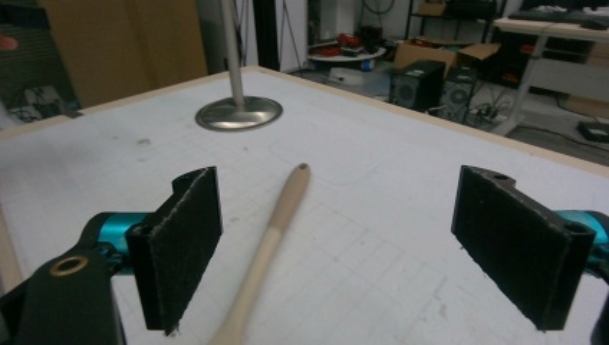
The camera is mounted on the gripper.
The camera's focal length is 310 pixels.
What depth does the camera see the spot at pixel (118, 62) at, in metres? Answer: 1.715 m
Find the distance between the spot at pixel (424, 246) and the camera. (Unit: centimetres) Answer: 27.5 cm
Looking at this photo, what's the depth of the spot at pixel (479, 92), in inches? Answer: 90.7 in
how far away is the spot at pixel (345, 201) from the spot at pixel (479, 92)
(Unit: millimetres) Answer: 2420 mm
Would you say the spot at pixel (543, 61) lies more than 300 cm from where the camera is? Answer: nope
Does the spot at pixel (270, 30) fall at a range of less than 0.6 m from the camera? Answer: nope
